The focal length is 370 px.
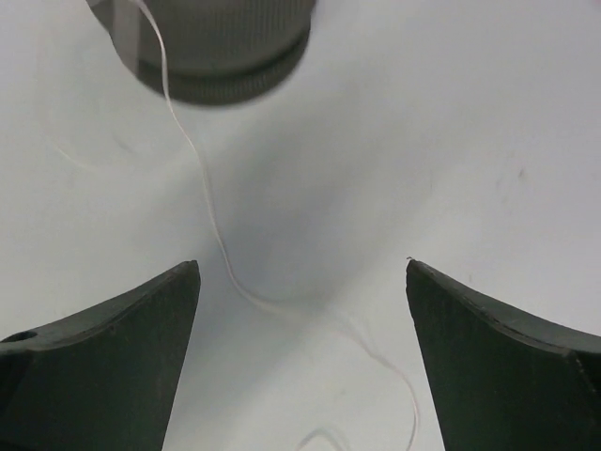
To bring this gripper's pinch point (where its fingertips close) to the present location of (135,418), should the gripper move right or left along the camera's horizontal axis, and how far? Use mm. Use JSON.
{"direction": "left", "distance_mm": 42}

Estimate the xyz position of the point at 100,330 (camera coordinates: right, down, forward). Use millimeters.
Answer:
(-46, 23, 81)

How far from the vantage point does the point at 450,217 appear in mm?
367

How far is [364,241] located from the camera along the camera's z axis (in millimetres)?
353

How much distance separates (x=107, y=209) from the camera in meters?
0.328

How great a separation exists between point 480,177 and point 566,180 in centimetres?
10.1

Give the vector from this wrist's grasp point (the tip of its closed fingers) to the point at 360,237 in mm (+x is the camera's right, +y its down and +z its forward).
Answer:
(54, -8, 203)

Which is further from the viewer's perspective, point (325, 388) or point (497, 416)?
point (325, 388)

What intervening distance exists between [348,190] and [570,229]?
241mm

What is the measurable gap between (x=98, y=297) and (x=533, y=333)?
33.3cm

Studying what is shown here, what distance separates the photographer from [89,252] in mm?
321

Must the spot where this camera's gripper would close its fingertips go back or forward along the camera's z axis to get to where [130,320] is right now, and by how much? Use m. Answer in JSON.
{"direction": "back", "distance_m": 0.058}

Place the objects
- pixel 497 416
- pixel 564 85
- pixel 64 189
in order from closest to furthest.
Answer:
pixel 497 416 < pixel 64 189 < pixel 564 85

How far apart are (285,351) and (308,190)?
0.151 m

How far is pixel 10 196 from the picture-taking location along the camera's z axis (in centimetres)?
32.0

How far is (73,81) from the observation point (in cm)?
34.2

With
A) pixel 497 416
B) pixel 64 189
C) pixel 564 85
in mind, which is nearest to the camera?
pixel 497 416

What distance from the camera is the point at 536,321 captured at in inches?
3.36

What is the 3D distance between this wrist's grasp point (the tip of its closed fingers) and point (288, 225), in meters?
0.198

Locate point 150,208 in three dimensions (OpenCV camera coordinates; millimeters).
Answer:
(-140, -18, 333)

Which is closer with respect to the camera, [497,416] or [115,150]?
[497,416]

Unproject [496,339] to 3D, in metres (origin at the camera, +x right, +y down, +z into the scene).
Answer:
(0.042, 0.024, 0.079)

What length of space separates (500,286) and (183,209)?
1.035 feet

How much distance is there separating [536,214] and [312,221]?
237 millimetres

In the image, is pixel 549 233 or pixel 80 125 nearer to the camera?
pixel 80 125

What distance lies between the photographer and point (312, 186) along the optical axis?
35.4 cm

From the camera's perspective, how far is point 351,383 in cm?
33.1
